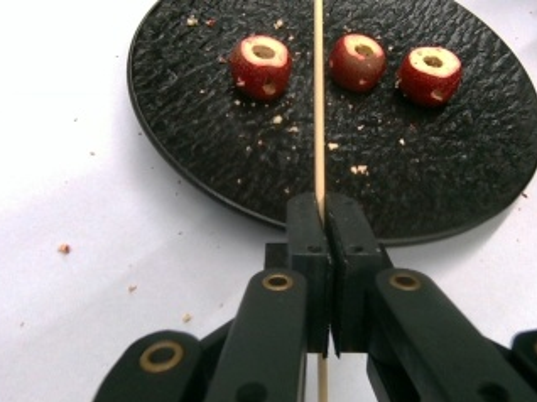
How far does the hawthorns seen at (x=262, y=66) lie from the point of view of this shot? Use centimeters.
That's 16.7 centimeters.
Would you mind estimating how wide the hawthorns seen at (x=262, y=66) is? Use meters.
Just about 0.029 meters.
